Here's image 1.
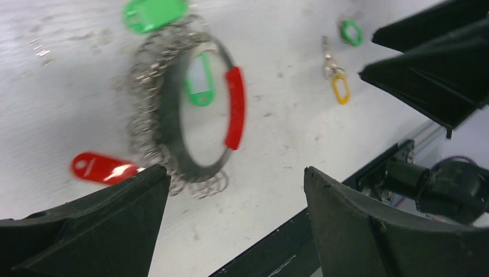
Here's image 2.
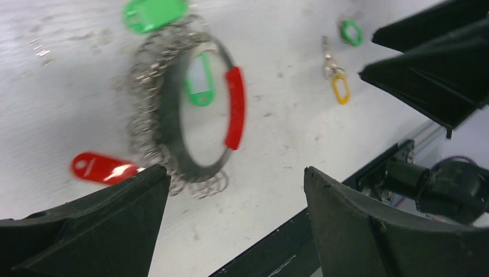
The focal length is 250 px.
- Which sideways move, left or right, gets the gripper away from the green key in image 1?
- right
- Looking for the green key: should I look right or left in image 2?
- left
